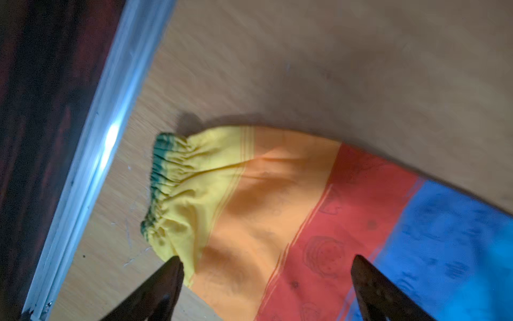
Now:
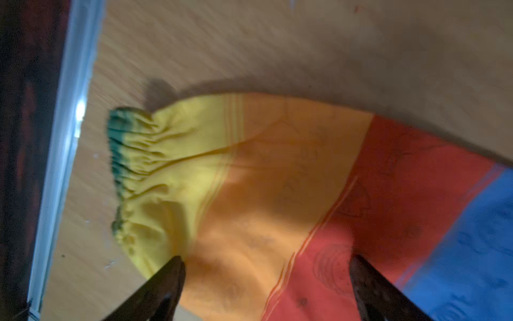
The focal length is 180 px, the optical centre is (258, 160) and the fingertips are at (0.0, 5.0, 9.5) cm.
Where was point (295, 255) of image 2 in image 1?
[289, 245]
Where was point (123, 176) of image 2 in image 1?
[160, 183]
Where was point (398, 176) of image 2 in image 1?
[359, 184]
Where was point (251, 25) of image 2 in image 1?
[260, 80]
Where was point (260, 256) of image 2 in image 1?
[263, 246]
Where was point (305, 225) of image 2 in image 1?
[296, 221]
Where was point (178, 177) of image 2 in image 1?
[202, 184]
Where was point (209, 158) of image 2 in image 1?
[226, 170]
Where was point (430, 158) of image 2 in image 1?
[379, 172]
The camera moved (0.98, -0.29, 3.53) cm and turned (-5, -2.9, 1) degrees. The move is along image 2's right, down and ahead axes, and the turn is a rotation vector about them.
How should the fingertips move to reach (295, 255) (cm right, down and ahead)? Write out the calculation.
Match in image 1: (289, 245)
Lens distortion: small
Without the rotation = (289, 245) rotated by (5, 2.9, -1) degrees = (298, 227)
Shift in y = 227 - 255 = -28 px
Pixels from centre = 227 - 160 = 67 px
Depth = (focal length · move down - pixels from centre · move ahead) / shift = (180 · (-0.29) - 67 · 3.53) / (-28) = (-52.2 - 236.51) / (-28) = -288.71 / (-28) = 10.3 cm
Right of the camera ≈ 2.1 cm
Down from the camera ≈ 5.1 cm
From the fingertips = (right, down, depth) - fingertips = (2.1, 5.1, 10.3) - (0.0, 5.0, 9.5) = (2.1, 0.1, 0.8) cm
If I closed now, would that point be between the fingertips? maybe
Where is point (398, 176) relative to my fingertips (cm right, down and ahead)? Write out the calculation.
Match in image 1: (359, 184)
Lens distortion: small
Without the rotation = (359, 184) rotated by (5, 2.9, -1) degrees = (371, 167)
Shift in x = 371 - 398 = -27 px
Pixels from centre = 371 - 258 = 113 px
Depth = (focal length · move right - pixels from centre · move ahead) / shift = (180 · 0.98 - 113 · 3.53) / (-27) = (176.4 - 398.89) / (-27) = -222.49 / (-27) = 8.2 cm
Right of the camera = (x - centre x) · depth / focal length = (398 - 258) · 8.2 / 180 = 6.4 cm
Down from the camera = (y - centre y) · depth / focal length = (176 - 160) · 8.2 / 180 = 0.7 cm
From the fingertips = (right, down, depth) - fingertips = (6.4, 0.7, 8.2) - (0.0, 5.0, 9.5) = (6.4, -4.3, -1.3) cm
If I closed now, would that point be between the fingertips? no
